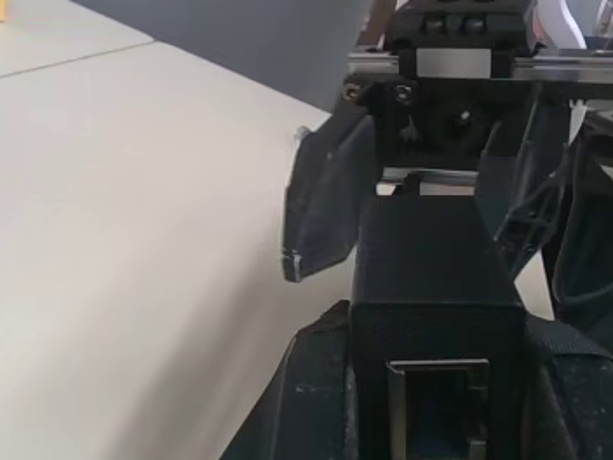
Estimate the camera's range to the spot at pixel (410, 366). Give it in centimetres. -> approximately 7.7 cm
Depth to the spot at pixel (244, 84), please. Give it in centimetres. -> approximately 70.4 cm
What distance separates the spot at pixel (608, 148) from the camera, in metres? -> approximately 0.301 m
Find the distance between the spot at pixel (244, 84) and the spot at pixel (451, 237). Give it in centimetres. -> approximately 63.0 cm
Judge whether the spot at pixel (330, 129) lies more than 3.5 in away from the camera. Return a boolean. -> true
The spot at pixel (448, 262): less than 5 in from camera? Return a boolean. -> true
